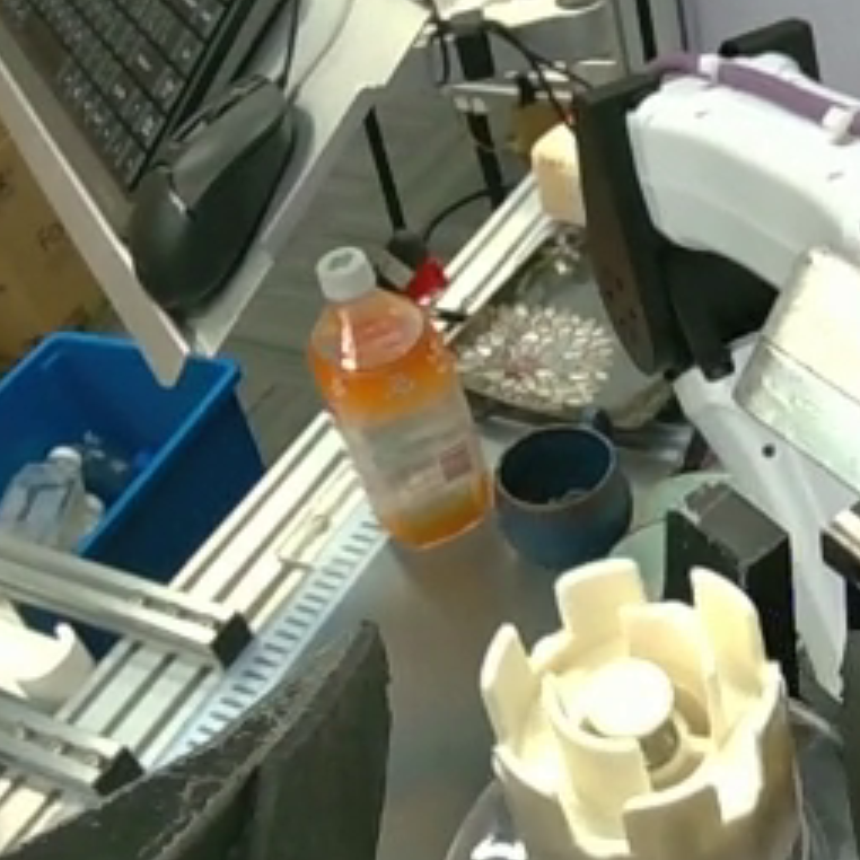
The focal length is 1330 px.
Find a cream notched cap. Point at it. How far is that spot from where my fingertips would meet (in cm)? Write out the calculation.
Where the fingertips would meet: pixel (616, 669), depth ~ 14.9 cm
Cream notched cap: pixel (645, 719), depth ~ 12.9 cm
Ahead = object depth - fingertip depth = 12.9 - 14.9 = -2.0 cm
Right of the fingertips ~ 0.3 cm
Down from the fingertips ~ 0.2 cm
Total distance = sqrt(ahead**2 + right**2 + down**2) = sqrt((-2.0)**2 + 0.3**2 + 0.2**2) = 2.0 cm
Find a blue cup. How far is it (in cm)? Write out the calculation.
Pixel: (560, 479)
Edges: (497, 518), (626, 475)
Apparent size = sqrt((626 - 497)**2 + (518 - 475)**2) = 136 px
Physical size ~ 8.4 cm
Distance from the camera = focal length * physical size / apparent size = 1330 * 8.4 / 136 = 82.1 cm
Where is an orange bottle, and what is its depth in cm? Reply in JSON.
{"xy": [380, 360], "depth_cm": 77.6}
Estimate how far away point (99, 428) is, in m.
1.82
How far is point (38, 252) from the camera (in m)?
2.46
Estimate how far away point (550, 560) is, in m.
0.84
